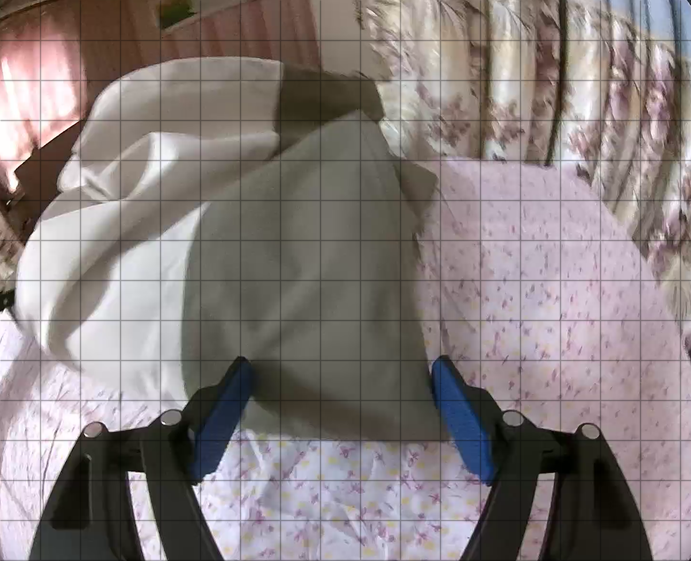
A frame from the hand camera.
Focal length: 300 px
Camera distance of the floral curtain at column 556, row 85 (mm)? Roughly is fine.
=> Maybe 227 mm.
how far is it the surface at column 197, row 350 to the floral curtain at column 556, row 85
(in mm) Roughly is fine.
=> It comes to 436 mm.
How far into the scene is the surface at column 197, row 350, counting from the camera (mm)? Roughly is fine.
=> It's roughly 133 mm from the lens.
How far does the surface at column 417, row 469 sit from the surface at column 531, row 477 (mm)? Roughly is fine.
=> ~76 mm
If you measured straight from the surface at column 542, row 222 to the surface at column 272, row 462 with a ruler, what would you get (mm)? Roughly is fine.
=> They're about 265 mm apart.
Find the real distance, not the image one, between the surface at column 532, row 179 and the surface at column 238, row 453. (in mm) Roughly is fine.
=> 353 mm or so.
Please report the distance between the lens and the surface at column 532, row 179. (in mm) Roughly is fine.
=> 262 mm.
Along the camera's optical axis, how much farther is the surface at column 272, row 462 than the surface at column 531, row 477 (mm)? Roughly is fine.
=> My estimate is 74 mm.
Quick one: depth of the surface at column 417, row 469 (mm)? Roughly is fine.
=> Somewhere near 111 mm.
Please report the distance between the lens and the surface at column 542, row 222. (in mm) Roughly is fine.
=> Estimated at 213 mm.
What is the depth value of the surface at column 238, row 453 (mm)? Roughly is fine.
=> 125 mm, roughly.
